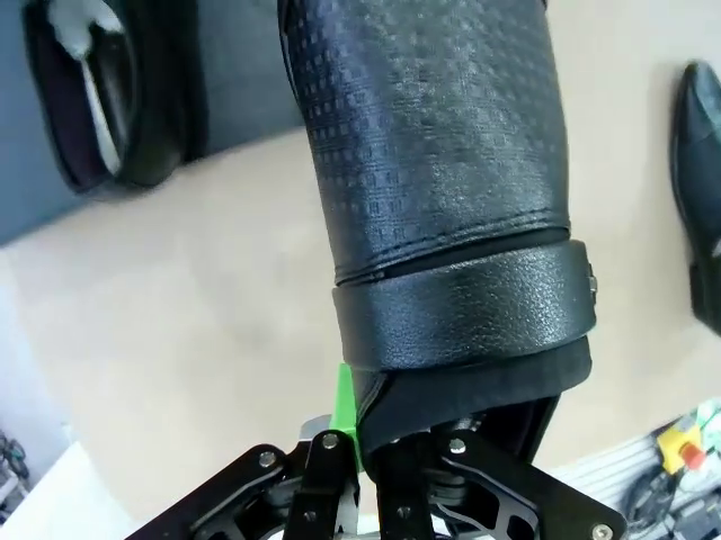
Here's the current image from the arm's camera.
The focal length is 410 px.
Which one is closer to the lens, point <592, 38> or point <77, 366>, in this image?

point <592, 38>

ok so point <186, 16> and point <228, 333>, which one is further away from the camera in this shot

point <228, 333>

I need to know which of point <566, 452> and point <36, 161> is farther from the camera.

point <566, 452>

I want to know how far point <228, 333> is from point <77, 366>. In cm, please.

approx. 19.5 cm

